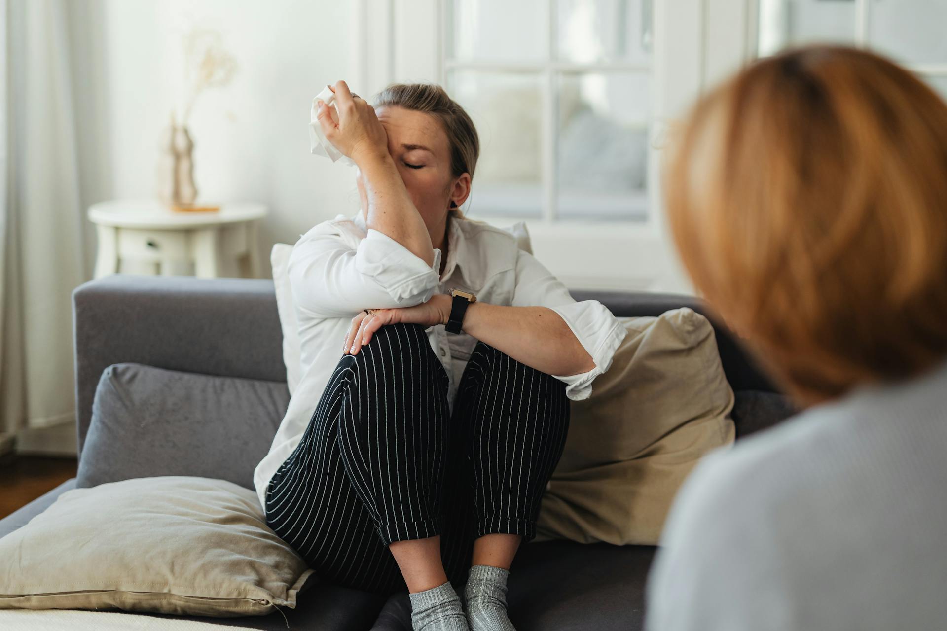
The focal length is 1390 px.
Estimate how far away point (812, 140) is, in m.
1.295
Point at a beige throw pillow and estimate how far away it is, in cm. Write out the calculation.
Position in the image: (640, 432)
Edge pixels: (576, 540), (707, 321)
Size in the image = sqrt((707 - 576)^2 + (540 - 321)^2) = 255 px
Actual size ≈ 43.3 cm
Depth = focal length * actual size / size in the image = 1390 * 43.3 / 255 = 236.0 cm
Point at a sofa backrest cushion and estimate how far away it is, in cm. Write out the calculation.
Position in the image: (178, 426)
Edge pixels: (89, 432), (282, 416)
Size in the image = sqrt((282 - 89)^2 + (432 - 416)^2) = 194 px
Actual size ≈ 33.7 cm
Depth = focal length * actual size / size in the image = 1390 * 33.7 / 194 = 241.5 cm
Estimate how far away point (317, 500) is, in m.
2.106
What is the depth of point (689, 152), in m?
1.337
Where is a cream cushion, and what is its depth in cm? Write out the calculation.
Position in the image: (289, 308)
Edge pixels: (279, 320), (526, 225)
Size in the image = sqrt((526 - 279)^2 + (320 - 225)^2) = 265 px
Actual size ≈ 46.1 cm
Depth = focal length * actual size / size in the image = 1390 * 46.1 / 265 = 241.8 cm
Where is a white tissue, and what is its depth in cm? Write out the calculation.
Position in the image: (317, 132)
Edge pixels: (317, 94), (332, 161)
Size in the image = sqrt((332 - 317)^2 + (161 - 94)^2) = 69 px
Actual size ≈ 10.9 cm
Depth = focal length * actual size / size in the image = 1390 * 10.9 / 69 = 219.6 cm
